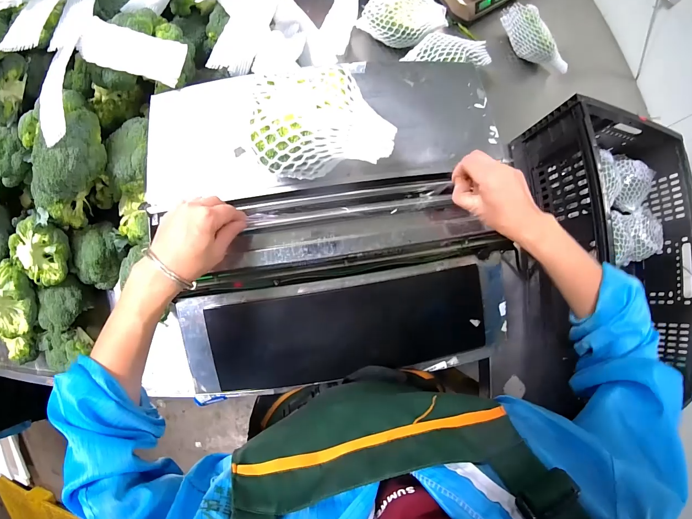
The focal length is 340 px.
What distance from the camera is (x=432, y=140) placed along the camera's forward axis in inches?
16.51

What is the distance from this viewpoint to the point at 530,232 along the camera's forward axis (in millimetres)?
319

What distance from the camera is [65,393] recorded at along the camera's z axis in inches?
7.73

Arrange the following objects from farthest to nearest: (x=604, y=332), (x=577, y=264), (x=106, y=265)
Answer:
(x=106, y=265), (x=577, y=264), (x=604, y=332)

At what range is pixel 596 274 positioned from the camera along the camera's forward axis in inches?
11.39

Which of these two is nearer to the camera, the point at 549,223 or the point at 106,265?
the point at 549,223

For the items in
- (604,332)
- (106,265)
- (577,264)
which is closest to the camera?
(604,332)

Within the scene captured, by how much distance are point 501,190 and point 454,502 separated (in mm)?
288

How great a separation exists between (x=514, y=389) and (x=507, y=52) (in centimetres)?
77.4

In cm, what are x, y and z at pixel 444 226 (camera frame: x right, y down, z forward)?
(13.8, -4.6, 46.4)

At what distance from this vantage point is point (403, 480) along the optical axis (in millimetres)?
200

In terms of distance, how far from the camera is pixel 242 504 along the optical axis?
0.18 metres

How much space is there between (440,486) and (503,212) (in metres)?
0.27

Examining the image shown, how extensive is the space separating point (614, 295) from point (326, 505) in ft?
1.04

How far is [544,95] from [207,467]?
1.01 metres

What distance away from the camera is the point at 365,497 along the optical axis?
180 mm

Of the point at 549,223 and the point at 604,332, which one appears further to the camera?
the point at 549,223

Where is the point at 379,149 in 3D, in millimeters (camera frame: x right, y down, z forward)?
(32, -105, 311)

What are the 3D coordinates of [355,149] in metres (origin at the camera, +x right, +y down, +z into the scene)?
(0.009, -0.101, 0.302)

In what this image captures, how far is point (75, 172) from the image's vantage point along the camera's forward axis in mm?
333

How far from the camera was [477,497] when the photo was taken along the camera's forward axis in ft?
0.54

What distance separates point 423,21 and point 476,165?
400mm
